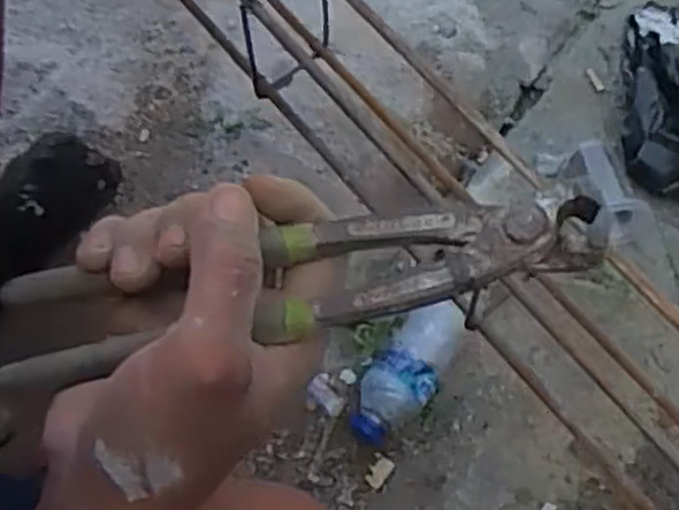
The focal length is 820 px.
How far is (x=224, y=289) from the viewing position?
0.828ft

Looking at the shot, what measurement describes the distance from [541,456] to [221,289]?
48.6cm

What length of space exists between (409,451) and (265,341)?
1.537 ft

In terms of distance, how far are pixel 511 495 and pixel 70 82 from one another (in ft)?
1.874

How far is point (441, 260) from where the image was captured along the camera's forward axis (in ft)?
0.896

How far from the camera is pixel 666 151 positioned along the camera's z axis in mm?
792

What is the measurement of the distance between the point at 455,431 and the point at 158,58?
487 mm

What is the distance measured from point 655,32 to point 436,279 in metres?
0.679

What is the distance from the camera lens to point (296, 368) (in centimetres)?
28.1

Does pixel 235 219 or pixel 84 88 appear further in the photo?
pixel 84 88

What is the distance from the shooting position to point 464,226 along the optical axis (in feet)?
0.928

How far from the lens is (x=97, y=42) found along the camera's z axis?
0.868 metres

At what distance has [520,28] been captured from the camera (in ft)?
2.937

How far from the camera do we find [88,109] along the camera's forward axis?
81.8cm

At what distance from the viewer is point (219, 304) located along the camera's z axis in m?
0.251

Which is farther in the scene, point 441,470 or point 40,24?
point 40,24

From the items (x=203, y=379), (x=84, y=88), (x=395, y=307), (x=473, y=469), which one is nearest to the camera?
(x=203, y=379)

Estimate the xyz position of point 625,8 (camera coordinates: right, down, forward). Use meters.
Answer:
(0.318, -0.274, 0.914)

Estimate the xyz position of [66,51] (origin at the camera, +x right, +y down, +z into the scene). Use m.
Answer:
(-0.278, -0.207, 0.854)

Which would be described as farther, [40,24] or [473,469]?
[40,24]

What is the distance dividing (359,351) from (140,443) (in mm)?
512

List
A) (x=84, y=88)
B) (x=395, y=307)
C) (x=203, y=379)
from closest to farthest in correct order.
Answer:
(x=203, y=379), (x=395, y=307), (x=84, y=88)

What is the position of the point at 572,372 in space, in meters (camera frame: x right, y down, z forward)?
(0.200, 0.101, 0.700)
